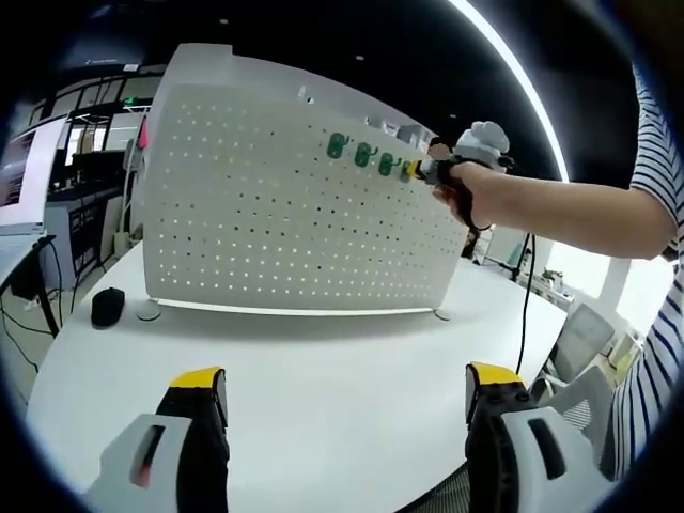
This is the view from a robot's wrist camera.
[INFO] z offset point (331, 282) from the white table at pixel (321, 364) (inches): 4.7
[INFO] depth reading for point (336, 316) (inches): 18.1
[INFO] point (249, 331) z-depth (inches): 13.3
[INFO] point (226, 242) or point (482, 197) farther away: point (226, 242)
[INFO] distance camera to point (297, 127) (inches): 11.8
